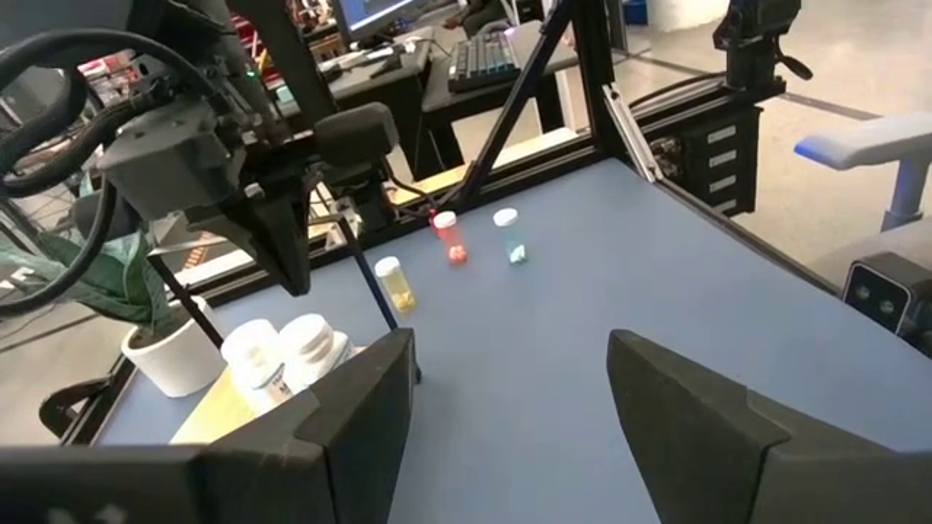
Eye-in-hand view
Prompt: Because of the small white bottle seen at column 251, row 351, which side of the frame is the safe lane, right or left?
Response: Right.

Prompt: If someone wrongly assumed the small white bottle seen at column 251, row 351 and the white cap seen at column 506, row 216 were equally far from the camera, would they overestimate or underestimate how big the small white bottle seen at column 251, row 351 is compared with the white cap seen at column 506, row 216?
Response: Overestimate.

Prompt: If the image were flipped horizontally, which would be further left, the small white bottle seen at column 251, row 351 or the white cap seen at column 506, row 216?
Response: The white cap.

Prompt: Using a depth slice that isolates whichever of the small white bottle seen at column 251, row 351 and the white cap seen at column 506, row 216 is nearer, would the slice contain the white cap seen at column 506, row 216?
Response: No.

